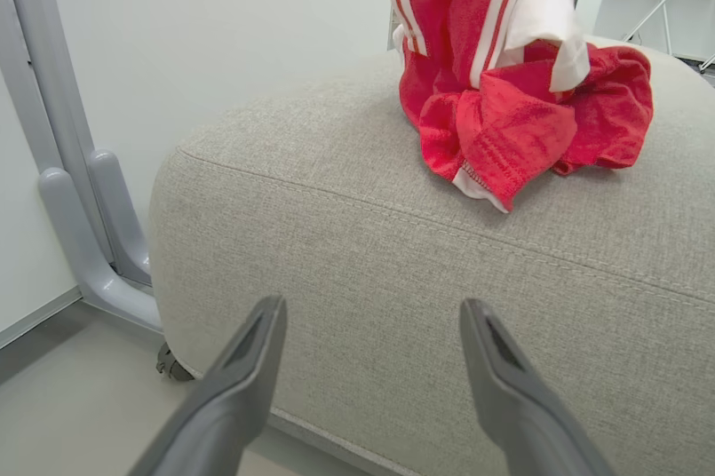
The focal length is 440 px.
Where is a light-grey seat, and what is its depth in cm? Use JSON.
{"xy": [693, 307], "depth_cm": 22.8}
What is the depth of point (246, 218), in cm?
31.1
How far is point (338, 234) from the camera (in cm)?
28.6
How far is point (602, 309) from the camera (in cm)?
23.7
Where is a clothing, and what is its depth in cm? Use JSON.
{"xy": [527, 103], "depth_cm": 23.5}
